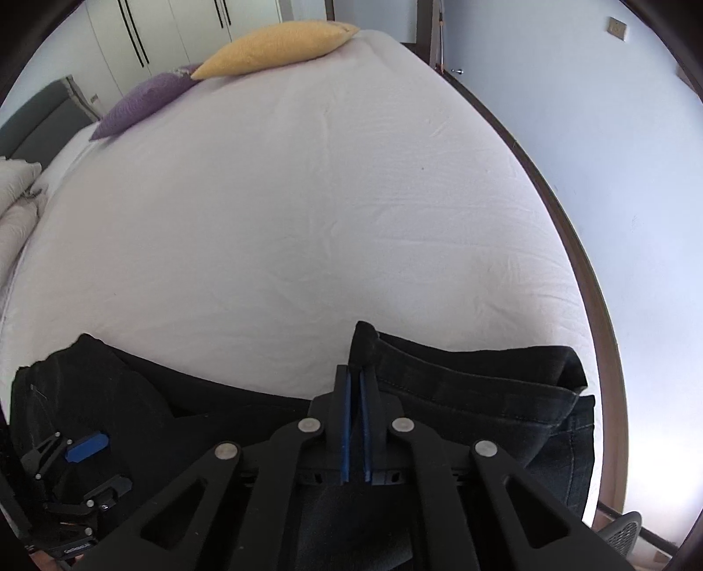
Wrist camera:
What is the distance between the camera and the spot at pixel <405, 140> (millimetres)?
~320 mm
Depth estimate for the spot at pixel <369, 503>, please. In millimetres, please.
~124 mm
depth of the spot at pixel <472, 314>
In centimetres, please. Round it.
~21 cm
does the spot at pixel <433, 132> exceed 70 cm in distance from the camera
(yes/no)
No
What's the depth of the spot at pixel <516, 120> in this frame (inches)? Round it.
~44 in
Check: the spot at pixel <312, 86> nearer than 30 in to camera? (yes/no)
Yes
